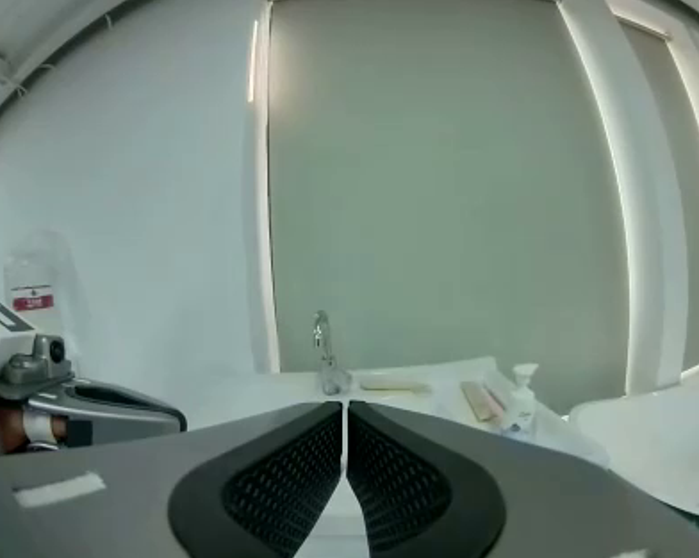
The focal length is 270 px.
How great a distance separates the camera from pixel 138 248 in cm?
85.7

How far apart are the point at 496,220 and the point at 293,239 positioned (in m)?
0.748

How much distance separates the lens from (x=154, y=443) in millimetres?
59

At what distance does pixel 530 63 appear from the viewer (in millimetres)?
872

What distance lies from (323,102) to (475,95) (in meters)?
0.610

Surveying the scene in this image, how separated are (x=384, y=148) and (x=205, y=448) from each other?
3.369 ft

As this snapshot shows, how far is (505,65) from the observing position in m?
0.882

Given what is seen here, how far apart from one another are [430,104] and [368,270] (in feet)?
2.272

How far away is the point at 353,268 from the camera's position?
37.14 inches

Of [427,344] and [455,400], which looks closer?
[455,400]

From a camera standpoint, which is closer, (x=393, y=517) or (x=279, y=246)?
(x=393, y=517)

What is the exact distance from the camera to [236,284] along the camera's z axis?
81.8 cm

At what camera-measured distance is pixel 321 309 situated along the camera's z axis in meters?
0.954

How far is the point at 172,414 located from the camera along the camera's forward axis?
15.8cm

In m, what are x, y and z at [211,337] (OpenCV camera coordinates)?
(-0.459, 0.197, 0.830)

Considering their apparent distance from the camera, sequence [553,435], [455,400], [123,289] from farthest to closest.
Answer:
[123,289]
[455,400]
[553,435]

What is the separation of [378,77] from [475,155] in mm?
494

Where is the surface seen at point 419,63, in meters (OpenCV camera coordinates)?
(0.289, -0.885, 0.910)

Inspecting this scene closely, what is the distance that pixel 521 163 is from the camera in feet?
2.926

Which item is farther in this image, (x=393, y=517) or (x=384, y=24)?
(x=384, y=24)

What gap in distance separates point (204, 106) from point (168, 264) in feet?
1.964

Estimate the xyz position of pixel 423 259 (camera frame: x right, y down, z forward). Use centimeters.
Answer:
(26.0, -6.9, 92.6)

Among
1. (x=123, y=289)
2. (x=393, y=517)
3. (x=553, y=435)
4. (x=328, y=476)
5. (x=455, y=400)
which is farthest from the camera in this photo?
(x=123, y=289)
